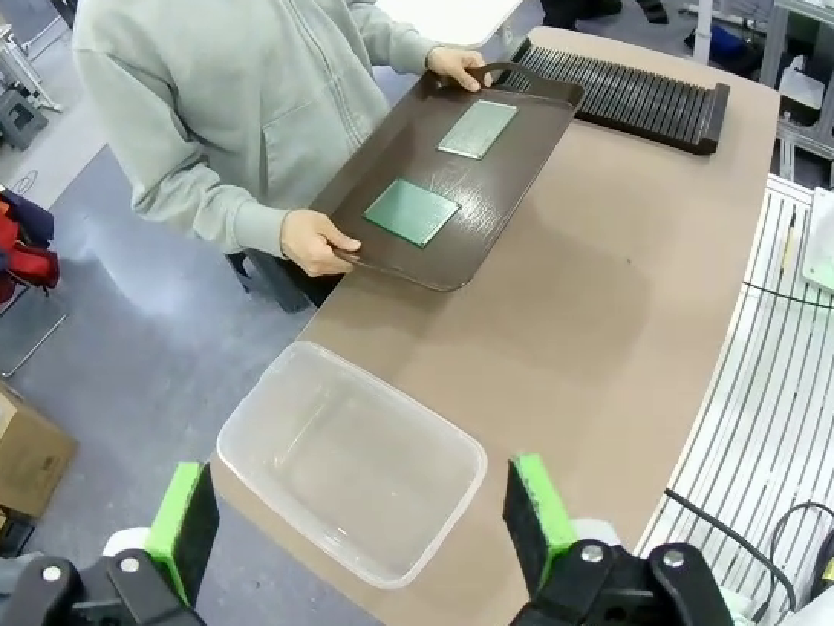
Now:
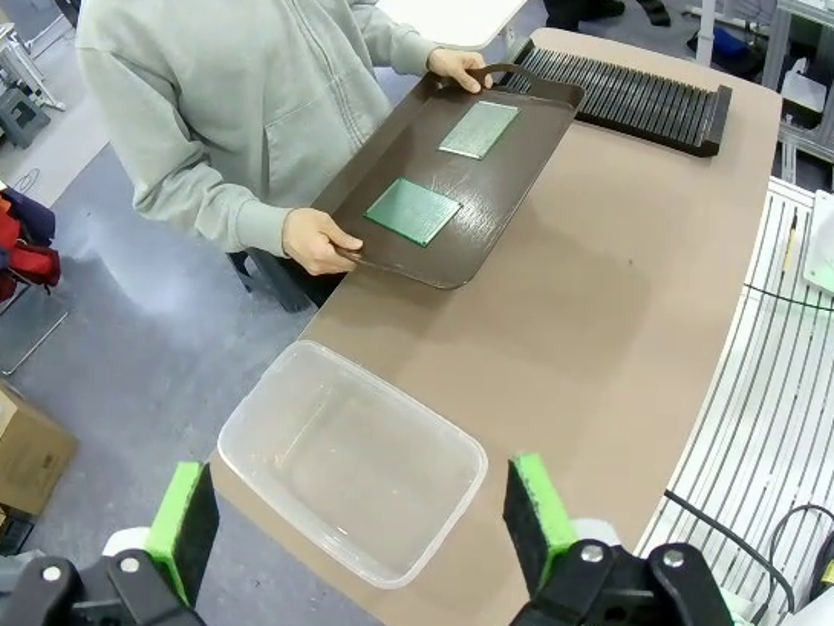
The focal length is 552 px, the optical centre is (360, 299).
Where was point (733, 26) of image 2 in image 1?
[730, 24]
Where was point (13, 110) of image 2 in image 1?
[10, 112]
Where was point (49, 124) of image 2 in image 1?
[47, 126]
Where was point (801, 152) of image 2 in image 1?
[799, 149]
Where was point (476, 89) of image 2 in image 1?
[475, 88]
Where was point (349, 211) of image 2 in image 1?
[347, 212]
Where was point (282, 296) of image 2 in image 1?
[280, 296]
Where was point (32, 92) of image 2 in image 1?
[30, 94]
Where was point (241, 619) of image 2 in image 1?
[241, 620]
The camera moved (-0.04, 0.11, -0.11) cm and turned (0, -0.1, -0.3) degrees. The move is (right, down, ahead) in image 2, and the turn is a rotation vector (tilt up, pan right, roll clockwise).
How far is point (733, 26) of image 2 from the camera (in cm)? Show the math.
Match in image 1: (730, 24)
Lens distortion: too large to triangulate
Depth ≈ 221.1 cm
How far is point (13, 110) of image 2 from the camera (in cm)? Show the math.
Match in image 1: (10, 112)
Lens distortion: too large to triangulate
Depth ≈ 350.2 cm
